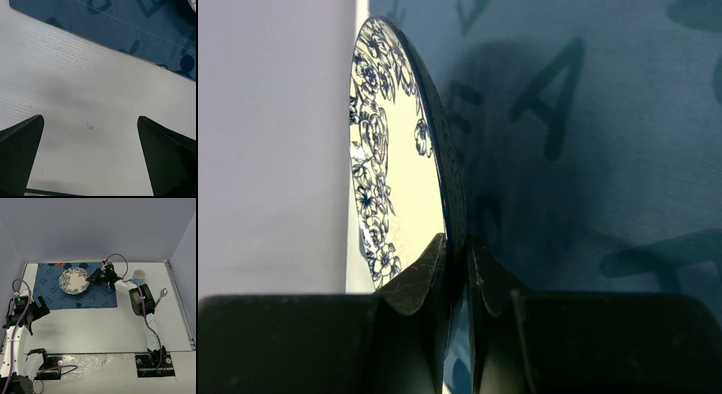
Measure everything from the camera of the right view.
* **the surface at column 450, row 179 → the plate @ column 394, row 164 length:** 11.3 centimeters
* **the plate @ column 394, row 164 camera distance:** 23.1 centimeters
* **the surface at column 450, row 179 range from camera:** 12.7 centimeters
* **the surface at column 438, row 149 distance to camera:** 12.3 centimeters
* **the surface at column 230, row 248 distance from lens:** 56.5 centimeters
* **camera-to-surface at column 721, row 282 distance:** 11.9 centimeters
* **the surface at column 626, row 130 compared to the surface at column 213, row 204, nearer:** The surface at column 626, row 130
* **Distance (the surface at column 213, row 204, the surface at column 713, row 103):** 65.2 centimeters
